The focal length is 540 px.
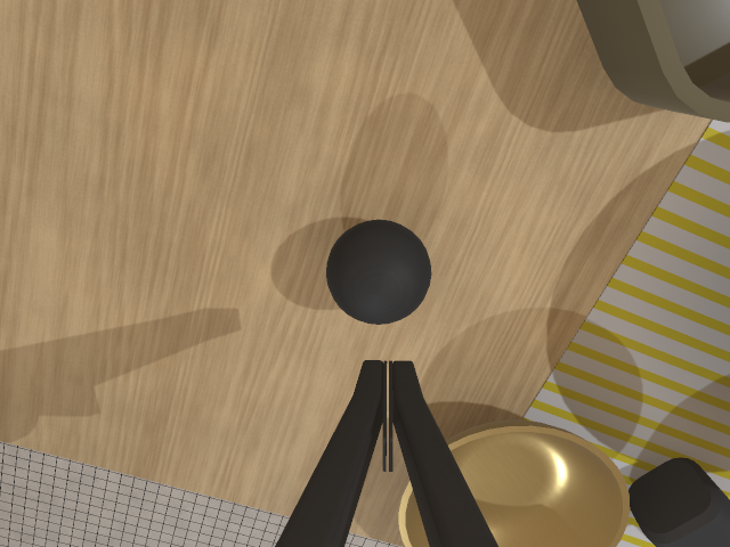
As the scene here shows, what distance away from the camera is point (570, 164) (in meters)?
0.208

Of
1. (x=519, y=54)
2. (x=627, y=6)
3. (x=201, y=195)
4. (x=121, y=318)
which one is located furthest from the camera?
(x=121, y=318)

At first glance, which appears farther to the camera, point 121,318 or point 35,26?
point 121,318

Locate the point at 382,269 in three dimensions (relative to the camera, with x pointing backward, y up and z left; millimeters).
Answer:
(-186, 1, -6)

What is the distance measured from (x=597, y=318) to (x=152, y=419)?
20.9 centimetres

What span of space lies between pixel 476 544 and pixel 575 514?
0.192 meters

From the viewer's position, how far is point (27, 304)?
237 millimetres

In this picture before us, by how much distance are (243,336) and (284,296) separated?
0.091 ft

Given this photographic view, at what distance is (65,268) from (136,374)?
0.186 feet

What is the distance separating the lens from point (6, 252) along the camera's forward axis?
22.8cm

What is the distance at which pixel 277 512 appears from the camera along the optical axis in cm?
27.9

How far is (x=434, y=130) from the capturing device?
205mm

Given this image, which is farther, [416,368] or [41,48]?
[416,368]

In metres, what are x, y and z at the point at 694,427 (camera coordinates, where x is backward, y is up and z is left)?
(-0.252, -0.072, -0.153)

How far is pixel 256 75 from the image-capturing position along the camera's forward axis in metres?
0.199

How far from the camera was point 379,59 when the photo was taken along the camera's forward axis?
196mm

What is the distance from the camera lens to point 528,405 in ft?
0.822
